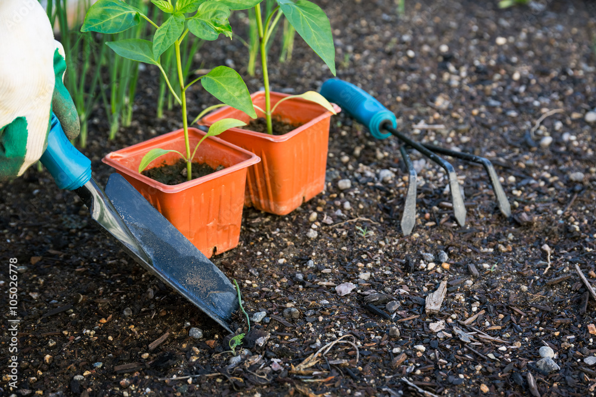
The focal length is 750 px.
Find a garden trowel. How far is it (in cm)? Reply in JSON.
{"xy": [141, 231], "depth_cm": 54.4}
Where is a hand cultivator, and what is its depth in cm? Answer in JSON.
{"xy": [387, 128], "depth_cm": 70.5}
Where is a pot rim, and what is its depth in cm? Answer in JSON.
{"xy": [185, 184], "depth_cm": 54.7}
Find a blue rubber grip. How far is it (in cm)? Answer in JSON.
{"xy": [65, 159], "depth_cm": 50.7}
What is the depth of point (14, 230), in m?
0.64
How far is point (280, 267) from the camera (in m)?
0.61
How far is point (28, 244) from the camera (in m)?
0.63
